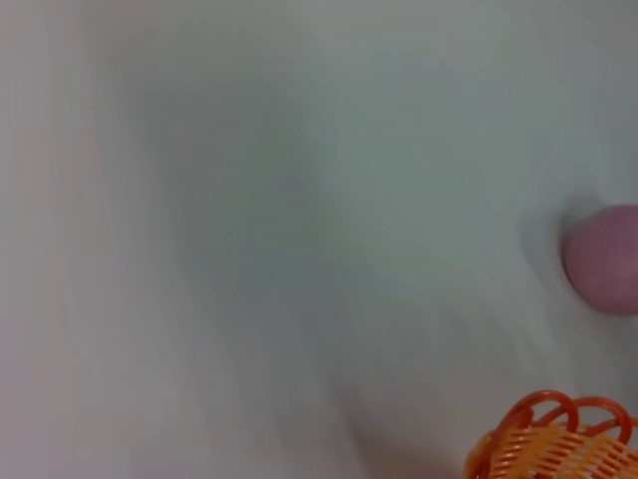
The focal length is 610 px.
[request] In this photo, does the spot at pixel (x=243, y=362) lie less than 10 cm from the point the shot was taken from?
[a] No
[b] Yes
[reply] [a]
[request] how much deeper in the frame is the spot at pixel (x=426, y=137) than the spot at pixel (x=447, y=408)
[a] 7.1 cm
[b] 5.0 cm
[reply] [b]
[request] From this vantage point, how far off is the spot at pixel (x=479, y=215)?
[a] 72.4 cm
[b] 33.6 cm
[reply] [b]
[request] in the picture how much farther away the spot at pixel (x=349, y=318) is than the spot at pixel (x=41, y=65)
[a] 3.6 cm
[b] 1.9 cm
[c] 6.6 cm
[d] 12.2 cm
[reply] [a]
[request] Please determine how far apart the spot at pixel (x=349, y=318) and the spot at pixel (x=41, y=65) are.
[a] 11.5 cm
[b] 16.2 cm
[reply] [b]
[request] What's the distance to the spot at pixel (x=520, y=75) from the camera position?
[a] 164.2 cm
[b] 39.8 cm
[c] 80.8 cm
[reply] [b]
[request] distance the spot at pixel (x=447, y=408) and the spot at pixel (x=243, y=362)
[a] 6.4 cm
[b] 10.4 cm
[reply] [b]
